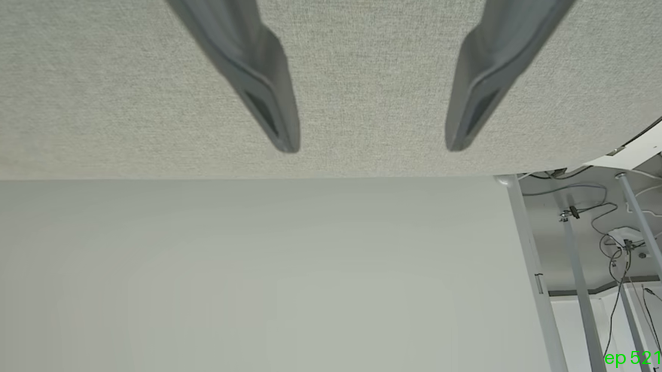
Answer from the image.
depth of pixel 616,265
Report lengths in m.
2.074 metres.
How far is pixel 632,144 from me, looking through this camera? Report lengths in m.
0.693 metres.
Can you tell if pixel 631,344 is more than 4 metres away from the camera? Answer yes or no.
No.
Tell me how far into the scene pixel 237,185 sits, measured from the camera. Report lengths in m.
0.689 metres.
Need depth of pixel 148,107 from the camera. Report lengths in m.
0.321 metres.
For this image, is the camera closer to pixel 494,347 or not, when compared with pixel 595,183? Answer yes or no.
Yes.
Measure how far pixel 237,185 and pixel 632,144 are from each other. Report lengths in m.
0.816 metres.
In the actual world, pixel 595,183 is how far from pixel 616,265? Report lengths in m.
1.277 metres.
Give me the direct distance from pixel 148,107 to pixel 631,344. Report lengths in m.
3.015 metres.
